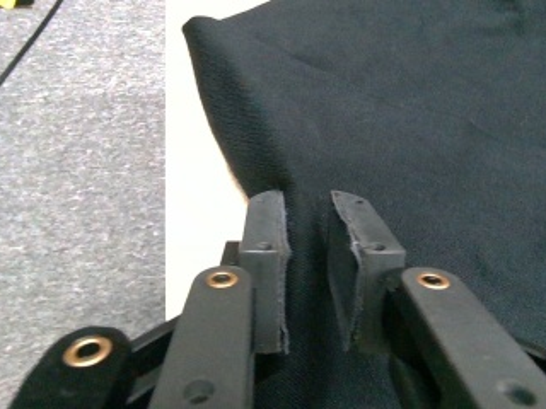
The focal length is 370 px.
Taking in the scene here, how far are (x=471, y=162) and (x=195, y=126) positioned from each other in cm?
10.2

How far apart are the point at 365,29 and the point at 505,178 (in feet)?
0.276

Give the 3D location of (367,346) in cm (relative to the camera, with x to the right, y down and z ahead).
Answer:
(2.0, 3.0, 7.8)

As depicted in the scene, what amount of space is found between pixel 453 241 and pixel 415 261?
0.014m

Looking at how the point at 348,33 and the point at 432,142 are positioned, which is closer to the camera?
the point at 432,142

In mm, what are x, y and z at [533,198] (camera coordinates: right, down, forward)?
(93, -2, 131)

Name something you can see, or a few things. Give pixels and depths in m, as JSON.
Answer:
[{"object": "sleeve", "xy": [425, 128], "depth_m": 0.140}]

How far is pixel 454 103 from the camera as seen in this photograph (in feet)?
0.483

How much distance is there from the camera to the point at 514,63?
161 millimetres

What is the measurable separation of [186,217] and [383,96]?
0.290 feet

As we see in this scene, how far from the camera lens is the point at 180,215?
119 mm

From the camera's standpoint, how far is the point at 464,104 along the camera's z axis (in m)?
0.147

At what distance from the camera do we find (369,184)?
11.6 centimetres

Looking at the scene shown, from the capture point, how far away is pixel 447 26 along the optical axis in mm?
167

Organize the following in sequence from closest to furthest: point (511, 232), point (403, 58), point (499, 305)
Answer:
1. point (499, 305)
2. point (511, 232)
3. point (403, 58)

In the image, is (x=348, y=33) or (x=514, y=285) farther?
(x=348, y=33)

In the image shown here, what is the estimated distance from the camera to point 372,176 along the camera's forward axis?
11.7cm

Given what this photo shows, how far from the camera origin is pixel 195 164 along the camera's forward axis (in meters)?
0.126
